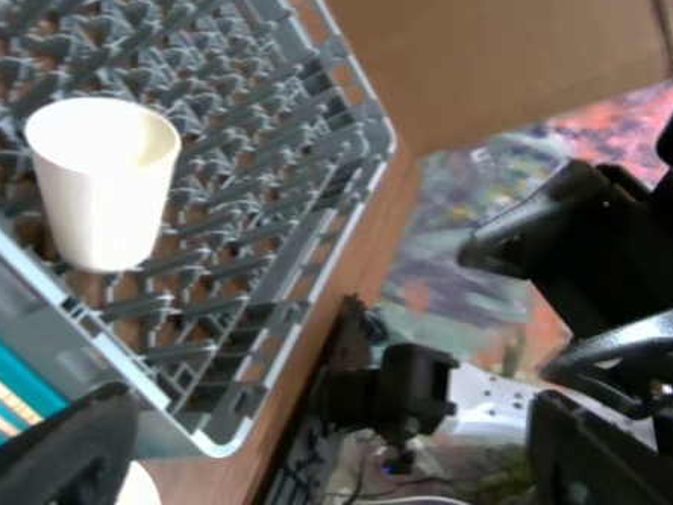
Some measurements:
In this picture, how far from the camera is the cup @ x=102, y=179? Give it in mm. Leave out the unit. 258
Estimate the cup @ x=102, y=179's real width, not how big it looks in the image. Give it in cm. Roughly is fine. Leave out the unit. 7
